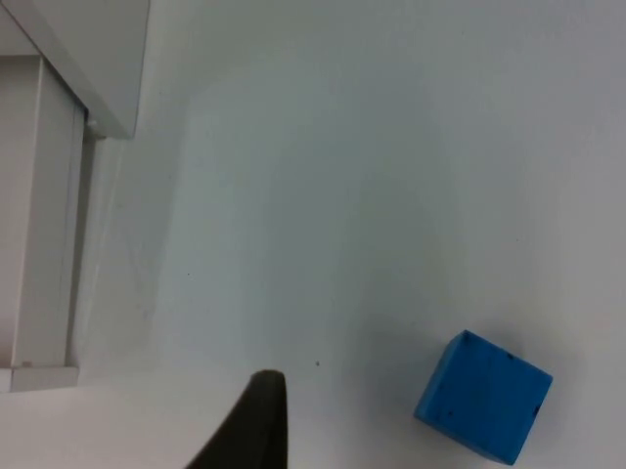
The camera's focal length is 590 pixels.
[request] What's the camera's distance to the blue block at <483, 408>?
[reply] 11.8 inches
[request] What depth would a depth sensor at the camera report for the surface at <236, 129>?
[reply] 16.3 inches
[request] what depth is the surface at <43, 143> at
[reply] 13.5 inches
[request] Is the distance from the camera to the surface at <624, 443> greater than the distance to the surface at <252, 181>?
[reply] No
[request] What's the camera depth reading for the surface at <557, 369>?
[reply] 13.9 inches
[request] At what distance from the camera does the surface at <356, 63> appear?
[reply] 16.7 inches
